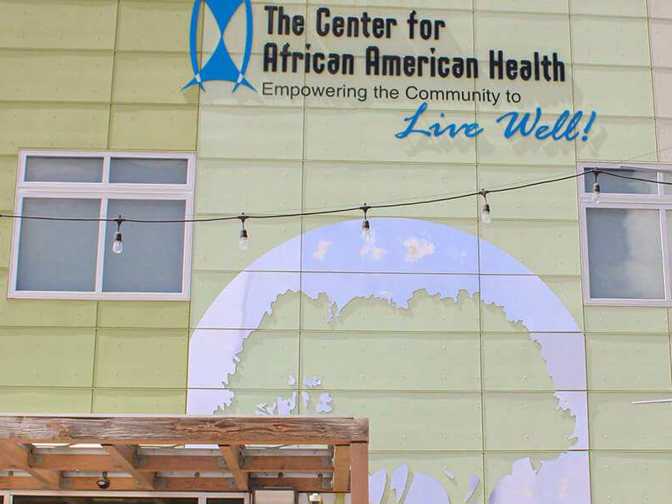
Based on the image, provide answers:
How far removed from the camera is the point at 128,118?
1294cm

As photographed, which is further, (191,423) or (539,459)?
(539,459)

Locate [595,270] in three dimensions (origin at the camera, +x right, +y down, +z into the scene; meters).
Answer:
(2.87, 0.19, 12.35)

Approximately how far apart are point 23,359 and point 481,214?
16.6ft

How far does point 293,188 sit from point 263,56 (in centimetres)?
161

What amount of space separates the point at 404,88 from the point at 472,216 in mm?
1693

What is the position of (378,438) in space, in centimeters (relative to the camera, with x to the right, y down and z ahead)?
(44, 193, 1168)

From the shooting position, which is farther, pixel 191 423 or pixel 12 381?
pixel 12 381

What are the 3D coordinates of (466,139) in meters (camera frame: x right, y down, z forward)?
(1.48, -1.27, 12.78)

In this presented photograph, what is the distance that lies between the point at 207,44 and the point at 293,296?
3.09 m

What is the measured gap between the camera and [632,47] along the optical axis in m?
13.1

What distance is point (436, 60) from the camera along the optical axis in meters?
13.1

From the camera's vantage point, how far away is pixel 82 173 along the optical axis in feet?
42.0

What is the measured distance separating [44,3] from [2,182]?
6.98ft

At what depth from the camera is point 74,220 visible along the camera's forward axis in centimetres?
1261

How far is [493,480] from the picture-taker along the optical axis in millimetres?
11561

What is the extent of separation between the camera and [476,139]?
41.9 ft

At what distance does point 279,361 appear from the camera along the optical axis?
12.0m

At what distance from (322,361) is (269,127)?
107 inches

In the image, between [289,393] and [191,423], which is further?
[289,393]

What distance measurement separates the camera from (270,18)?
43.4 feet
